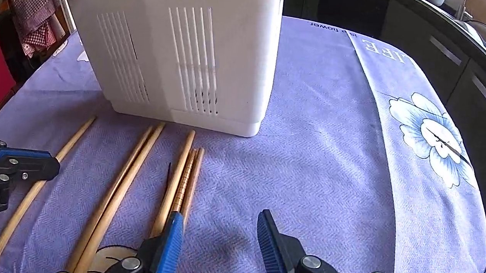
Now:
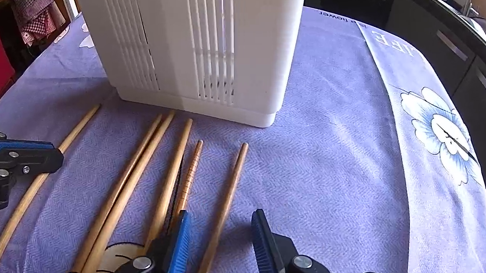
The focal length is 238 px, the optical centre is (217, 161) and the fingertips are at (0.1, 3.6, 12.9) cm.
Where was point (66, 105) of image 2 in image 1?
[63, 117]
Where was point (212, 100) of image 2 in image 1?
[198, 111]
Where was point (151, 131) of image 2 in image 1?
[142, 141]
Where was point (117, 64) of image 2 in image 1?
[110, 79]
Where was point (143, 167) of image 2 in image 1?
[133, 175]
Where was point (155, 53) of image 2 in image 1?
[144, 67]
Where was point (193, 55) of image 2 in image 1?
[179, 69]
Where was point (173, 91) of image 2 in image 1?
[162, 104]
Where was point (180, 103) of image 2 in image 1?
[169, 114]
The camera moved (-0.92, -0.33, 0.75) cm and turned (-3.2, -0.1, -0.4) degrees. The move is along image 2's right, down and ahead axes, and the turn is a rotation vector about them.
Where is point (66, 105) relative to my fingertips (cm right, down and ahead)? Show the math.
Same point in image 1: (63, 117)
Lens distortion: too large to triangulate
Depth by eye ≈ 18.9 cm
Right of the camera ≈ -14.4 cm
Down from the camera ≈ -5.4 cm
Offset = (right, down, depth) − fingertips = (-14.4, -5.4, 18.9) − (0.1, 3.6, 12.9) = (-14.5, -9.0, 6.0) cm
Between the fingers? no
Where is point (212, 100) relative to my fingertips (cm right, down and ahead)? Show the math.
Same point in image 1: (198, 111)
Lens distortion: small
Corrected for the turn = (198, 111) rotated by (3.2, 0.1, 0.4) degrees = (199, 97)
Parallax in x = 199 − 212 = -13 px
Pixels from centre = 199 − 217 = -18 px
Depth = (focal length × move right − pixels from centre × move ahead) / parallax = (238 × (-0.92) − (-18) × 0.75) / (-13) = (-218.96 − (-13.5)) / (-13) = -205.46 / (-13) = 15.8 cm
Right of the camera ≈ -0.4 cm
Down from the camera ≈ -4.2 cm
Offset = (right, down, depth) − fingertips = (-0.4, -4.2, 15.8) − (0.1, 3.6, 12.9) = (-0.5, -7.8, 2.9) cm
Between the fingers? no
